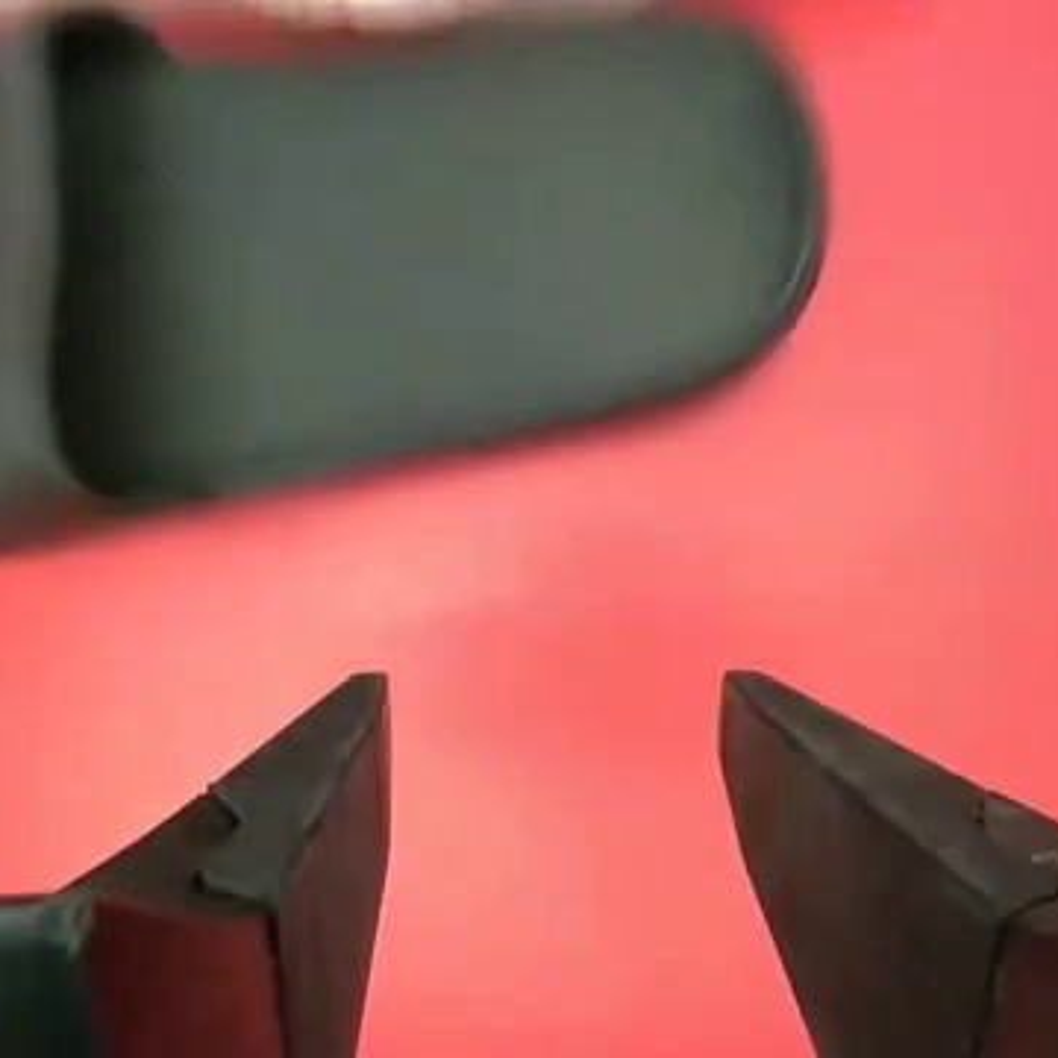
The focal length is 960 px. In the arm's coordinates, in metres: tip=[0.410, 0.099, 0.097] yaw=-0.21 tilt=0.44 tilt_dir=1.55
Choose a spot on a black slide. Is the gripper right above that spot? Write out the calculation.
Black slide: at (204, 280)
Where the gripper would land: (563, 665)
Offset right in the picture ≈ -0.071 m
Offset up in the picture ≈ 0.077 m
Picture right, in the arm's axes = (cos(yaw), sin(yaw)) = (cos(-0.21), sin(-0.21)) = (0.978, -0.208)
Picture up, in the arm's axes = (-sin(yaw), cos(yaw)) = (0.208, 0.978)
Move = offset right × picture right + offset up × picture up = -0.071 × (0.978, -0.208) + 0.077 × (0.208, 0.978) = (-0.053, 0.090) m
New position = tip + move = (0.410, 0.099) + (-0.053, 0.090) = (0.357, 0.189) m
Length of the move = √((-0.053)² + 0.090²) = 0.104 m
Lined up (within 0.02 m)? 0.104 ≥ 0.02, so no
